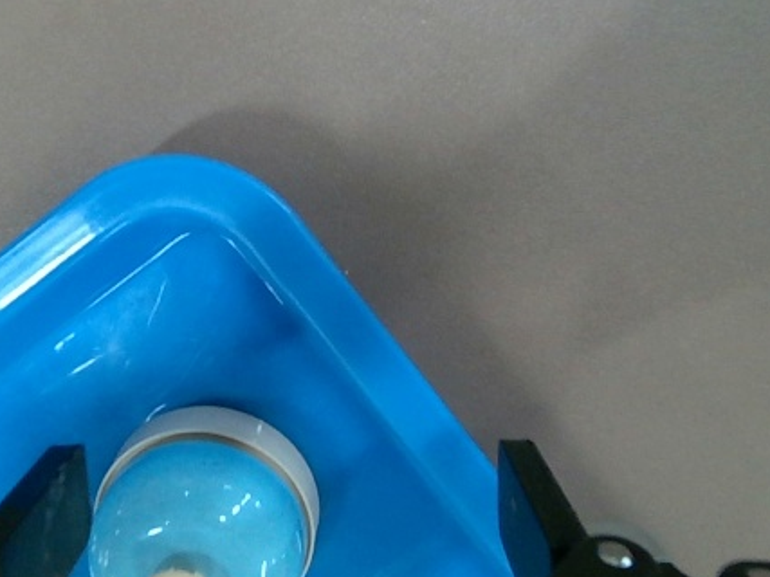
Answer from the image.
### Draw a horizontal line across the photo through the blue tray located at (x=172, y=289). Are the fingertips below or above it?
The fingertips appear below the blue tray located at (x=172, y=289) in the photo.

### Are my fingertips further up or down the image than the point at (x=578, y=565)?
The fingertips are further up in the image.

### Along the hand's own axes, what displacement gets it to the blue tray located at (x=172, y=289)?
The gripper-frame move from the fingertips to the blue tray located at (x=172, y=289) is 1.4 in left, 1.2 in up and 1.6 in forward.

